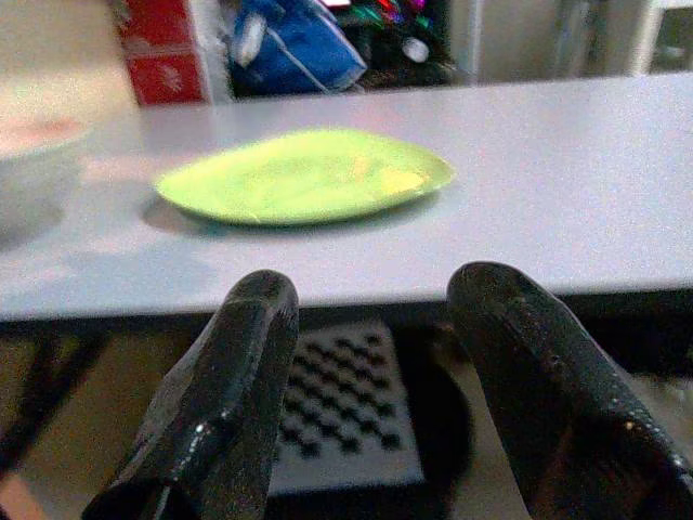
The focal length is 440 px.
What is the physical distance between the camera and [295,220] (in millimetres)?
272

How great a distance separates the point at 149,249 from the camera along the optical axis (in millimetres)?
262

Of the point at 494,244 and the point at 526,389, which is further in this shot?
the point at 494,244

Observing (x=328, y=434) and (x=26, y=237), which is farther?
(x=328, y=434)

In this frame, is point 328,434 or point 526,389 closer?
point 526,389

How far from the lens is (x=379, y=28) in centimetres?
107.1

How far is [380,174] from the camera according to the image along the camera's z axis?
1.109ft

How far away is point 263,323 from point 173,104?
91.3 centimetres

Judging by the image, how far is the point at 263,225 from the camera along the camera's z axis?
280 mm

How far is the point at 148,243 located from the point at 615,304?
0.853ft

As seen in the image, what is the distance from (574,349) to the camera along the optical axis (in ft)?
0.21

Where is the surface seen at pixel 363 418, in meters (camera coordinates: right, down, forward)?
(0.034, 0.258, 0.699)

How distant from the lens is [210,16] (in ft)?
2.96

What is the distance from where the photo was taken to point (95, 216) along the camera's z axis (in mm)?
314

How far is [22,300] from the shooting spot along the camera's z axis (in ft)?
0.72

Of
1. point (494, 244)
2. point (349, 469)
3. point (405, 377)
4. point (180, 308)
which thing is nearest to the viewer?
point (180, 308)

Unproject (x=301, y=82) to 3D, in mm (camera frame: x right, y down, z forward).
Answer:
(-84, -360, 900)

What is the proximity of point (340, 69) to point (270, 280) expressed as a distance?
0.90 meters

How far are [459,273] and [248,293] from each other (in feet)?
0.15

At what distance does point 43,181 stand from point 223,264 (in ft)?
0.52

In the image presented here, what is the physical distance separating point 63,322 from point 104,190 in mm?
190

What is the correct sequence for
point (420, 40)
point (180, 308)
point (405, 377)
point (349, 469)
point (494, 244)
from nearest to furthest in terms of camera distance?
point (180, 308) → point (494, 244) → point (349, 469) → point (405, 377) → point (420, 40)

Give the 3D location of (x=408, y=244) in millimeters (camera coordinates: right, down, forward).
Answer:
(37, -7, 245)
